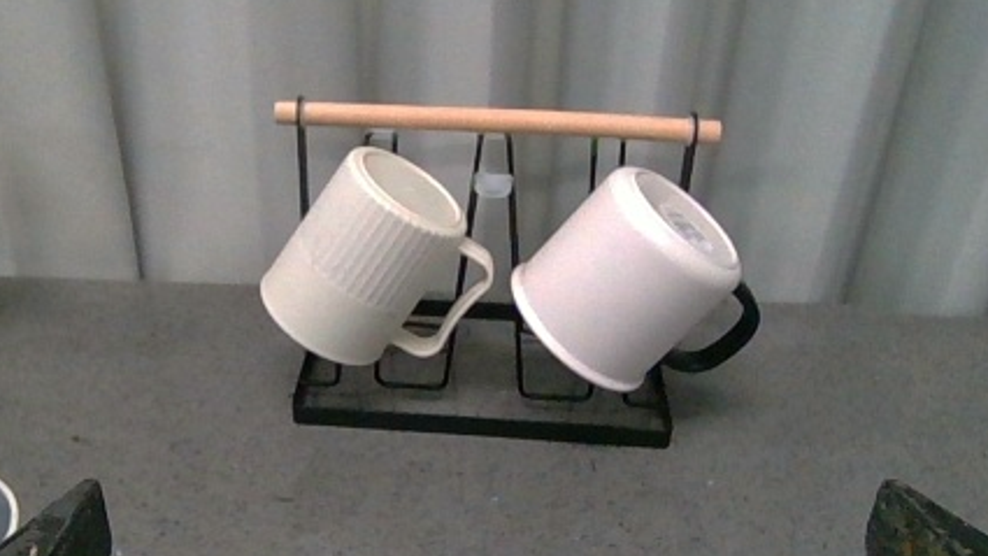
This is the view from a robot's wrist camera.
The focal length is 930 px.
Query: Is the cup located at (380, 233) left or right of the gripper, and by how much?
Result: 1.7cm left
Query: Find the distance between the cup located at (380, 233) and the camera.
1: 12.5cm
2: 47.4cm
3: 24.3cm
Result: 2
